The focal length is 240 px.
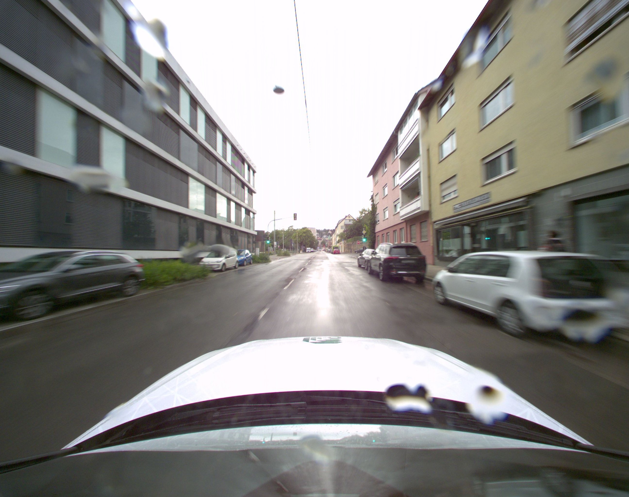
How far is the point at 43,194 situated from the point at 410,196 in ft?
74.7

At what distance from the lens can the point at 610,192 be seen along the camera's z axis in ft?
20.6

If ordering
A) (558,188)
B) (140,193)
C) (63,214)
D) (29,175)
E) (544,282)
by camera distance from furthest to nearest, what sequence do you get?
(140,193), (63,214), (29,175), (558,188), (544,282)

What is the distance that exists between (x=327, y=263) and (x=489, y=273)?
56.7 ft

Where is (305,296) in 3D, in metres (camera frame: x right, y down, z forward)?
(-0.43, 1.53, 7.38)

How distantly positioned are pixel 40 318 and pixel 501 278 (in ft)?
32.6

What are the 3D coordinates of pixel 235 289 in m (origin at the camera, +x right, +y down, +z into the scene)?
(-3.19, 1.59, 9.01)

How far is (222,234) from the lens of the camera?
27449 mm

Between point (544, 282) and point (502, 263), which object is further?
point (502, 263)

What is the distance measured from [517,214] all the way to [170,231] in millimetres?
21278

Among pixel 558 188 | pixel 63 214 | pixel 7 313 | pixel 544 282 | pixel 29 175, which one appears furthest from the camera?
pixel 63 214

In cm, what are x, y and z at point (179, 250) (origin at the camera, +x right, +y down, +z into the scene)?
(-1140, 24, 1926)

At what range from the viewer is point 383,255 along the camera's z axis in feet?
35.5

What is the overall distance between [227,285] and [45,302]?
5096 mm

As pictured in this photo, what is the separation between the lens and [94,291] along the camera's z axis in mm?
6767

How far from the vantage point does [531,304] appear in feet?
12.4

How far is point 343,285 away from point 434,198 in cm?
1080

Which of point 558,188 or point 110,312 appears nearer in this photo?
point 110,312

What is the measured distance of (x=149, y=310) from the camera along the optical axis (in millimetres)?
5899

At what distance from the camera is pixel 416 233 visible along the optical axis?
19.6 meters

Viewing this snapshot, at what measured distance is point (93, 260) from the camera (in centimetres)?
699

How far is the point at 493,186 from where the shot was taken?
10.7m

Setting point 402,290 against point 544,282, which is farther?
point 402,290
